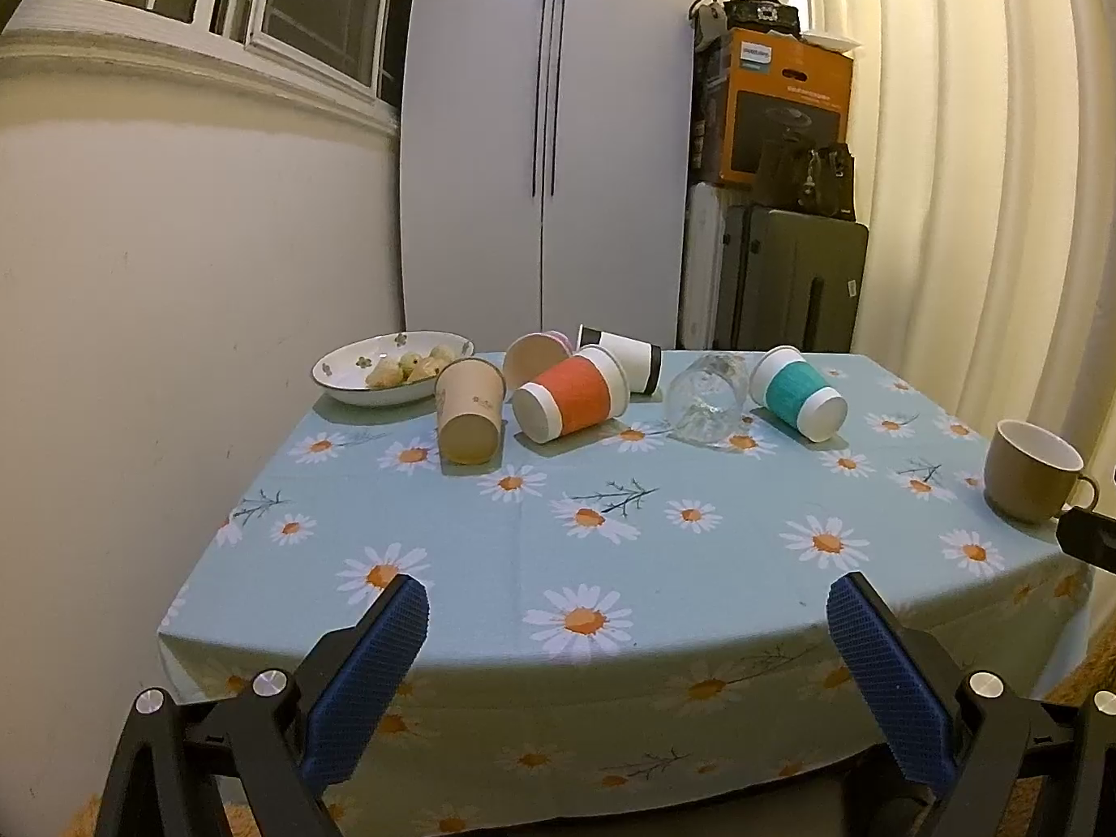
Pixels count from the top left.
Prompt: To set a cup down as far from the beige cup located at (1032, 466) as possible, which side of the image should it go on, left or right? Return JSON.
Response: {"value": "left"}

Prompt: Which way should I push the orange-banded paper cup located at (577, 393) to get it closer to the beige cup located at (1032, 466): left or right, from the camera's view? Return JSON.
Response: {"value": "right"}

